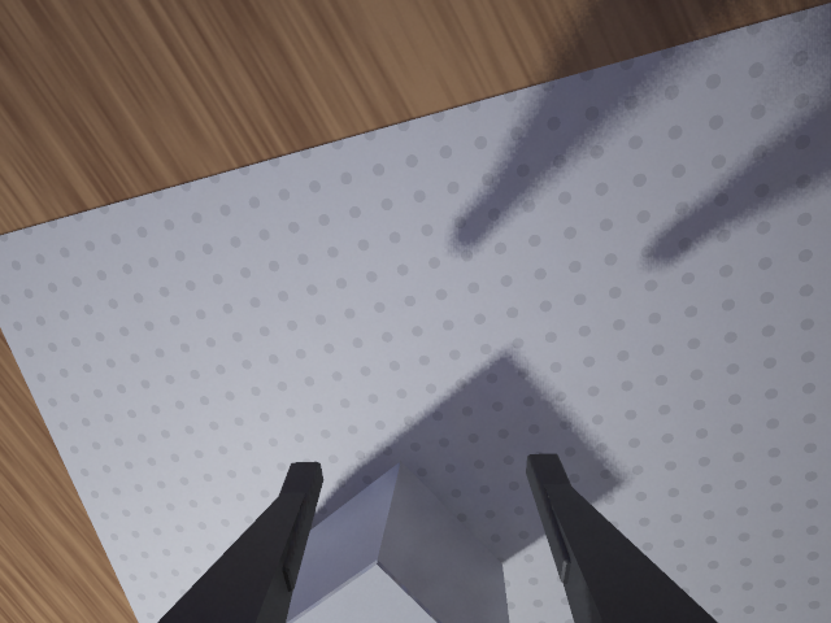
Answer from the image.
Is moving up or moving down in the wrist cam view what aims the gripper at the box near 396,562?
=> That's a move down.
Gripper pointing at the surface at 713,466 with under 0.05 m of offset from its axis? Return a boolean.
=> false
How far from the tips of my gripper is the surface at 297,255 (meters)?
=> roughly 0.098 m
